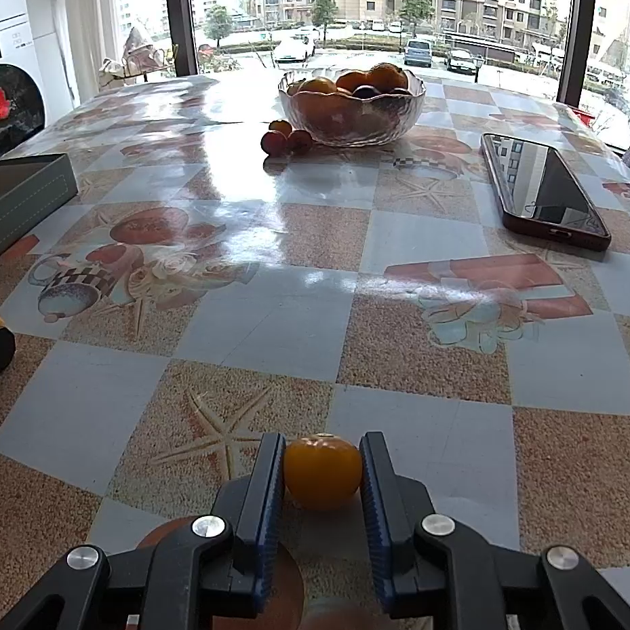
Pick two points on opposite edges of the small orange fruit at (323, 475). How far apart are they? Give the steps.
True size: about 2.1 cm
Opposite edges: (323, 433), (323, 510)
Size in pixels = 510 - 433 = 77 px
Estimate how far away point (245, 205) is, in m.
0.24
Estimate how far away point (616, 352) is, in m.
0.16
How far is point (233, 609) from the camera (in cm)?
6.3
